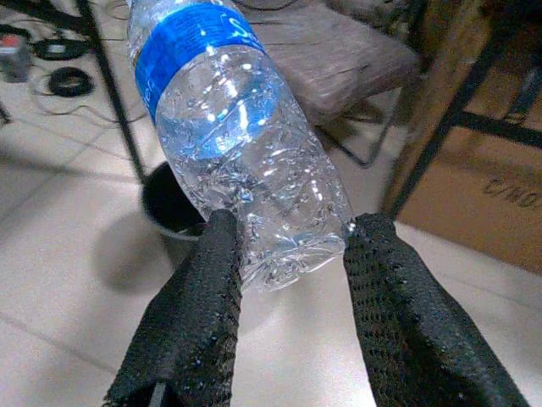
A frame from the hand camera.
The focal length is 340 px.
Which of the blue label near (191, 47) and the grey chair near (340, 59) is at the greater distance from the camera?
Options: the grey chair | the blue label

the grey chair

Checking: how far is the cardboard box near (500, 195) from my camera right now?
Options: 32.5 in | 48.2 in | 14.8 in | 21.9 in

32.5 in

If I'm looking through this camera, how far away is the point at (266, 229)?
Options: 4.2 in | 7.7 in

4.2 in

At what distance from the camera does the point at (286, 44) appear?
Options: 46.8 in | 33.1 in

33.1 in

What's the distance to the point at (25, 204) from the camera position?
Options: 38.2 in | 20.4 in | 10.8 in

38.2 in

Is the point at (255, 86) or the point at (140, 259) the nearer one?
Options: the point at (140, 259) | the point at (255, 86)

the point at (255, 86)

